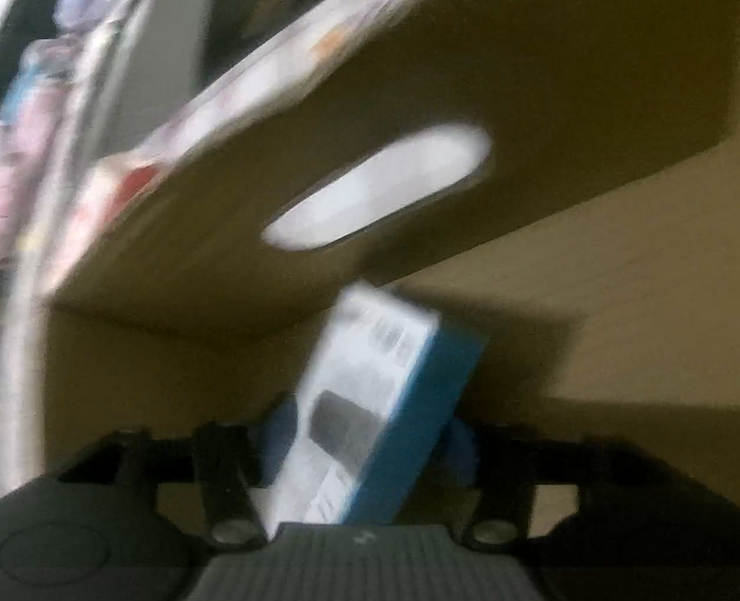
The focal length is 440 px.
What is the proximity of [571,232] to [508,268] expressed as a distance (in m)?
0.03

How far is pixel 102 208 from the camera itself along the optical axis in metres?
0.34

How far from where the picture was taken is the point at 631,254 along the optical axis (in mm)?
142

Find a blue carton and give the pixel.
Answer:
(377, 399)

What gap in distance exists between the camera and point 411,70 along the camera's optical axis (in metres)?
0.10

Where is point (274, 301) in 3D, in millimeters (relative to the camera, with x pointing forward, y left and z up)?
(202, 44, 0)

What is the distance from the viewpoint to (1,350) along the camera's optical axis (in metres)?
0.65

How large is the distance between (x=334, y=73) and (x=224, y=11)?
140.5 centimetres

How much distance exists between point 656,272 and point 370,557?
14.1 centimetres

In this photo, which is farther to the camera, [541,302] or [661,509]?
[541,302]

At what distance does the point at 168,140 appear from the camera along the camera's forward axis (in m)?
0.40

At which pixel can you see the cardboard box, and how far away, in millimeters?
[595, 234], 151 millimeters

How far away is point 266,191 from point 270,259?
4.1 centimetres

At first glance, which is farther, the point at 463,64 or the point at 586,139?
the point at 586,139

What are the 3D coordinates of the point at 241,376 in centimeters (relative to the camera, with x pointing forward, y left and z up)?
(24.4, 7.4, -4.4)

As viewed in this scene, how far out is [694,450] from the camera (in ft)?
0.38

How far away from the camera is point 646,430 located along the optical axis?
0.13m

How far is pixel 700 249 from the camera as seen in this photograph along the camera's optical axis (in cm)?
12.7

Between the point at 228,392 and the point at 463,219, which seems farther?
the point at 228,392
